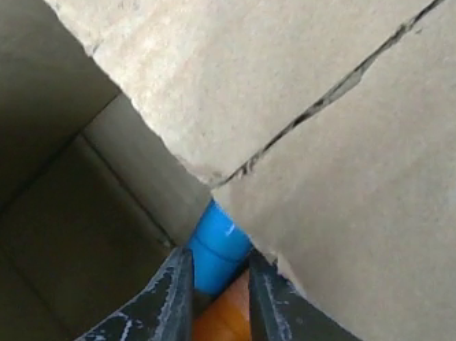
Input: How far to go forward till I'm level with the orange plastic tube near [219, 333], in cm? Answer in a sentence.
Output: I'd say 3.7 centimetres.
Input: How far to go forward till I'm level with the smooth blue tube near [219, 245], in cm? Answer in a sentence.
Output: I'd say 7.0 centimetres.
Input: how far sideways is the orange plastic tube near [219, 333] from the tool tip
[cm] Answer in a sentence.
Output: My estimate is 0.3 centimetres to the left.
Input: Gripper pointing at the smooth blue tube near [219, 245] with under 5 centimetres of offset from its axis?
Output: No
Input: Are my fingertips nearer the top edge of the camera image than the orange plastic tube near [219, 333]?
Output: Yes.
